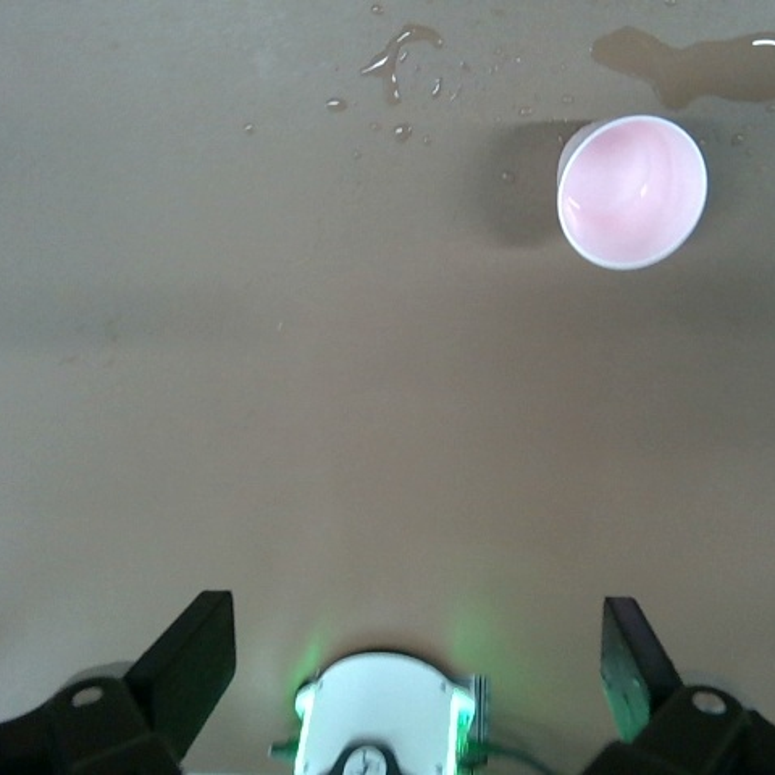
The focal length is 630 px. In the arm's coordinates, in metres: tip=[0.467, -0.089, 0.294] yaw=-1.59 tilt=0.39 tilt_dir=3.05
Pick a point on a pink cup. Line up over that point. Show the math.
Pink cup: pixel (632, 173)
Spot straight below the gripper: (455, 280)
Error right in the image: about 0.112 m
Error up in the image: about 0.072 m
Image right, in the arm's axes = (cos(yaw), sin(yaw)) = (cos(-1.59), sin(-1.59)) = (-0.019, -1.000)
Image up, in the arm's axes = (-sin(yaw), cos(yaw)) = (1.000, -0.019)
Move = error right * image right + error up * image up = 0.112 * (-0.019, -1.000) + 0.072 * (1.000, -0.019) = (0.070, -0.113) m
Goal = tip + move = (0.467, -0.089) + (0.070, -0.113) = (0.537, -0.202) m
Length of the move = sqrt(0.070^2 + (-0.113)^2) = 0.133 m
Already lined up (within 0.02 m)? 0.133 >= 0.02, so no
